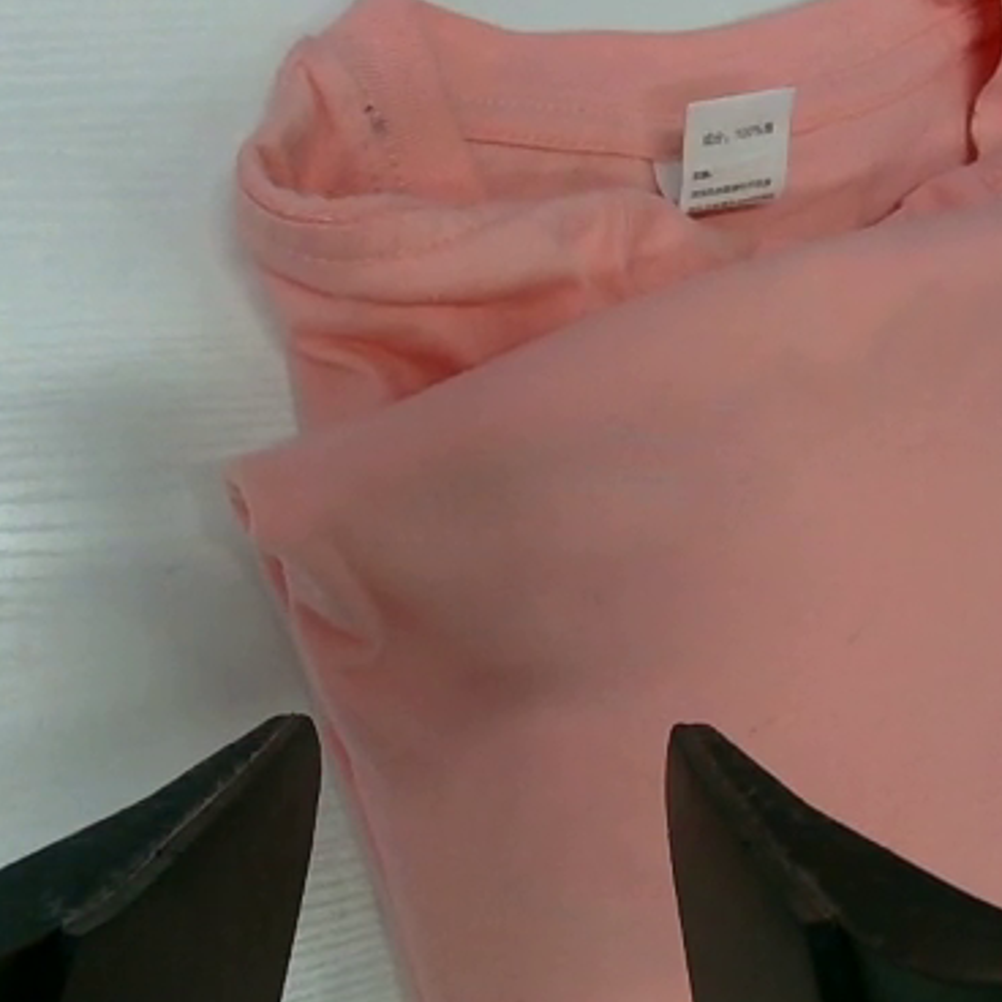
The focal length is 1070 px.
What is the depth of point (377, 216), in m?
0.183
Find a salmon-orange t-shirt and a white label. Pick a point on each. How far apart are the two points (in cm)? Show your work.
Salmon-orange t-shirt: pixel (823, 472), depth ~ 22.8 cm
White label: pixel (739, 137), depth ~ 21.8 cm
Difference in the image plane ~ 7.1 cm
Depth difference = 22.8 - 21.8 = 1.0 cm
Total distance = sqrt(difference in the image plane**2 + depth difference**2) = sqrt(7.1**2 + 1.0**2) = 7.2 cm
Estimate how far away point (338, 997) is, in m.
0.228
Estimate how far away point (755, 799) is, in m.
0.110
